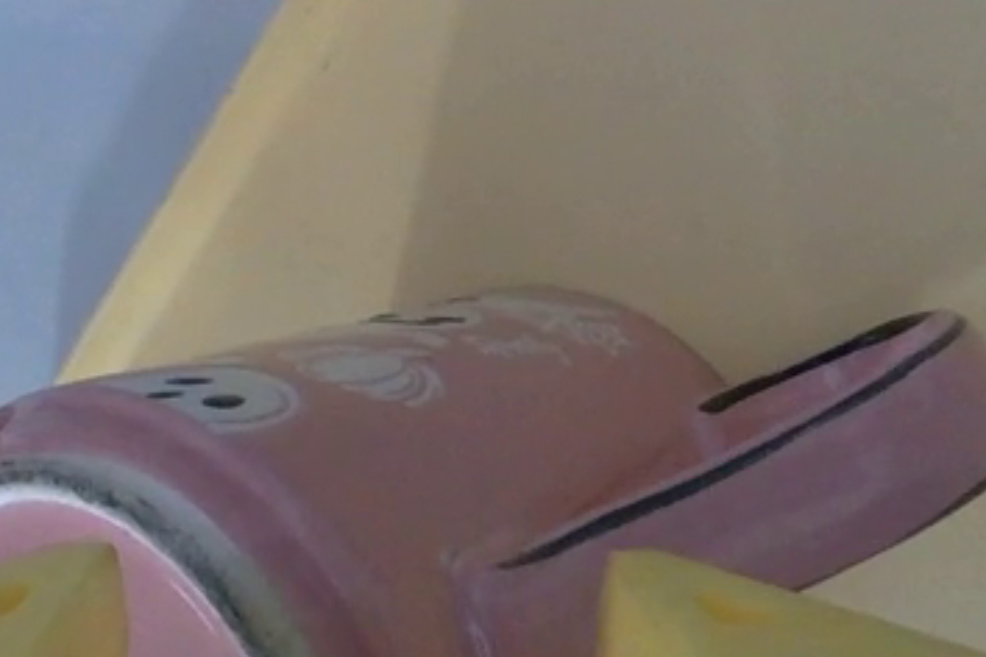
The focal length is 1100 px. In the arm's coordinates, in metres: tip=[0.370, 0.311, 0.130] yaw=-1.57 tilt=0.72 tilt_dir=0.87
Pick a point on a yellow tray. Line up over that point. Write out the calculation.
Yellow tray: at (694, 18)
Where the gripper would land: (361, 597)
Gap right in the picture: about -0.006 m, ignoring height (the point only appears right of the landing spot because of the viewpoint)
Gap up in the picture: about 0.064 m
Picture right, in the arm's axes = (cos(yaw), sin(yaw)) = (cos(-1.57), sin(-1.57)) = (0.001, -1.000)
Picture up, in the arm's axes = (-sin(yaw), cos(yaw)) = (1.000, 0.001)
Move = gap right * picture right + gap up * picture up = -0.006 * (0.001, -1.000) + 0.064 * (1.000, 0.001) = (0.064, 0.006) m
Target = tip + move = (0.370, 0.311) + (0.064, 0.006) = (0.434, 0.317) m
Length of the move = sqrt(0.064^2 + 0.006^2) = 0.064 m
Lined up to begin with (within 0.02 m)? 0.064 >= 0.02, so no
